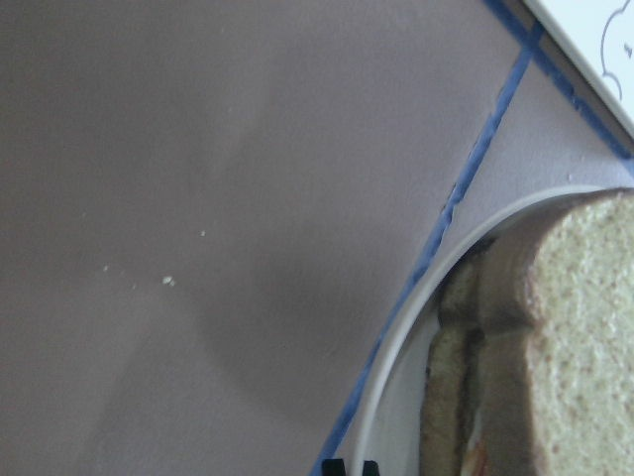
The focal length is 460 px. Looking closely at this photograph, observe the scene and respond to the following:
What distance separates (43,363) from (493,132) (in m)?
0.255

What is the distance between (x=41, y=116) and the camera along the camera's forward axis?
16.8 cm

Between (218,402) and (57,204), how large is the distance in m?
0.114

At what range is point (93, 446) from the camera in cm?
19.7

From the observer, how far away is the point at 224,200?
8.04 inches

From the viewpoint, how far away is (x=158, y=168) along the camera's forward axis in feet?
0.621

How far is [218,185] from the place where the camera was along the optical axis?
0.662 ft

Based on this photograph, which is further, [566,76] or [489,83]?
[566,76]

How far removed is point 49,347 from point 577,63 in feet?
1.062

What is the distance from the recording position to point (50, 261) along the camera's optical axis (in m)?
0.178

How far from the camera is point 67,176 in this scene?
0.576 ft

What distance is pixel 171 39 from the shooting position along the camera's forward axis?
0.183 metres

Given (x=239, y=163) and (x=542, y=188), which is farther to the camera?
(x=542, y=188)

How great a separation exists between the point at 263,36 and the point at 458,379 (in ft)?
0.521

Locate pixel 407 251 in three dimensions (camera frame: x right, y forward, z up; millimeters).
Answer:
(50, 256, -6)

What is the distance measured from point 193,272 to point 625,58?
313 mm

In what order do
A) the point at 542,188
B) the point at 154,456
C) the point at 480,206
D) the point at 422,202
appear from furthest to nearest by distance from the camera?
1. the point at 542,188
2. the point at 480,206
3. the point at 422,202
4. the point at 154,456

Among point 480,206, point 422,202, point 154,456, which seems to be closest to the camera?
point 154,456

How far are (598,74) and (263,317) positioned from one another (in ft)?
0.866

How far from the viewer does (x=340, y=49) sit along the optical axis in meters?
0.216

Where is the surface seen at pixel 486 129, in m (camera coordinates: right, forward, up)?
(0.098, 0.266, 0.064)

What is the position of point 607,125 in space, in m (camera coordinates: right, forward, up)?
(0.199, 0.314, 0.079)

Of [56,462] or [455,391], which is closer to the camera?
[455,391]
